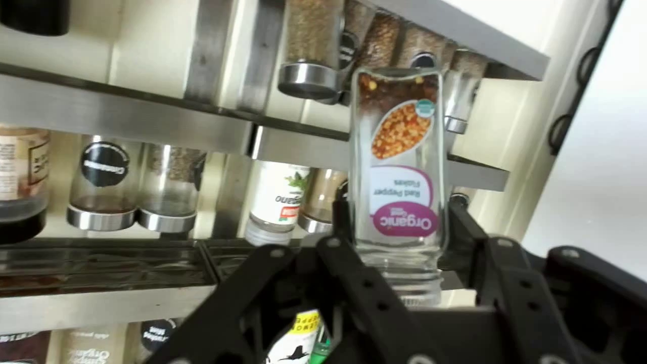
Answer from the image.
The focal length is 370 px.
1. depth of the surface at (90, 46)
Measure in mm.
267 millimeters.
2. I want to know how far the jar seen at (399, 137) is from the camera. Measure in mm.
157 millimeters.
3. dist the jar seen at (399, 137) to the surface at (520, 124), in mm?
453 millimeters.
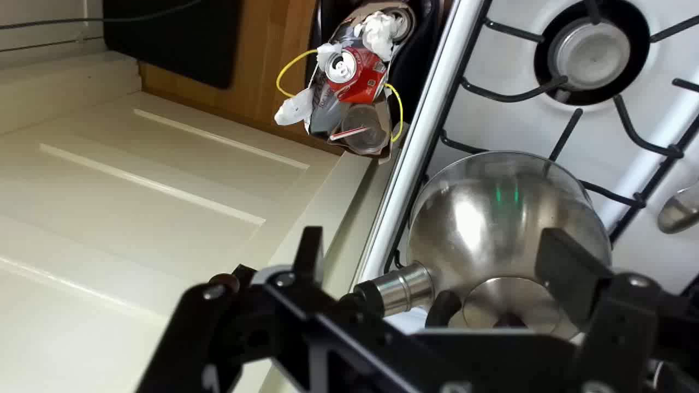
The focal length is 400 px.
4. depth of the steel kettle seen at (470, 229)
Measure in mm.
340 millimeters.
5. I want to know how far the surface at (1, 343) is from the camera. Measure in mm.
620 millimeters.
6. dist the steel kettle seen at (470, 229) to the surface at (454, 93), in mm?
142 millimeters.
